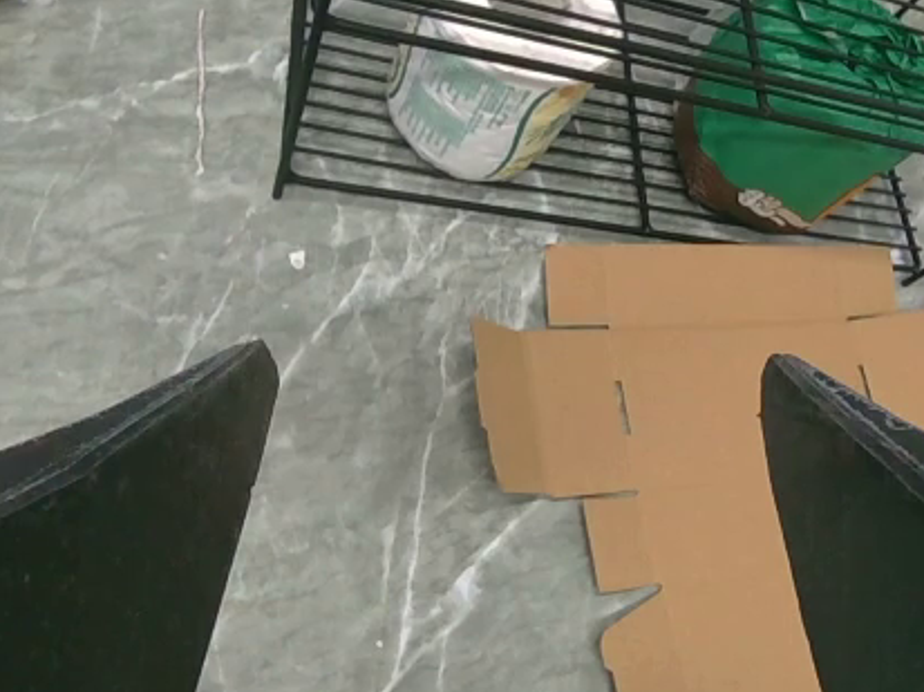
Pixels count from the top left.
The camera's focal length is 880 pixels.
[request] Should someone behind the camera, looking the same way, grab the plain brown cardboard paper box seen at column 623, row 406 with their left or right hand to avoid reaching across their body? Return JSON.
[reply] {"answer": "right"}
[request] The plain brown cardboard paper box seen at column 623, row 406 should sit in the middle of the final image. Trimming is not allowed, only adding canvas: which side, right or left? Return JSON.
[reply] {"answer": "right"}
